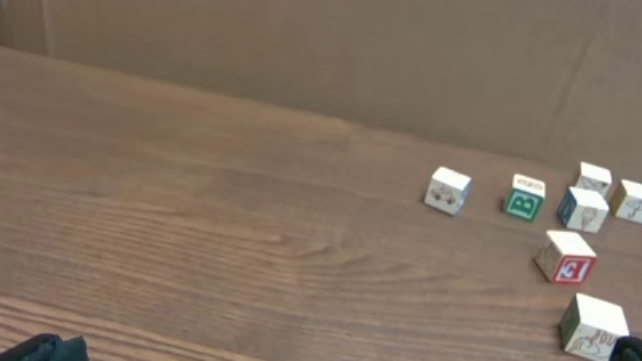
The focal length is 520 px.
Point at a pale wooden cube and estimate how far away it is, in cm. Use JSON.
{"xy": [591, 325], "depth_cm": 32.5}
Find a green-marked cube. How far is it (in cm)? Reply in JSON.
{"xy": [524, 202], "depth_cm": 47.9}
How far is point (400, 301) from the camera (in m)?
0.362
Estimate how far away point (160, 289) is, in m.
0.336
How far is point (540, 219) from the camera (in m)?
0.491
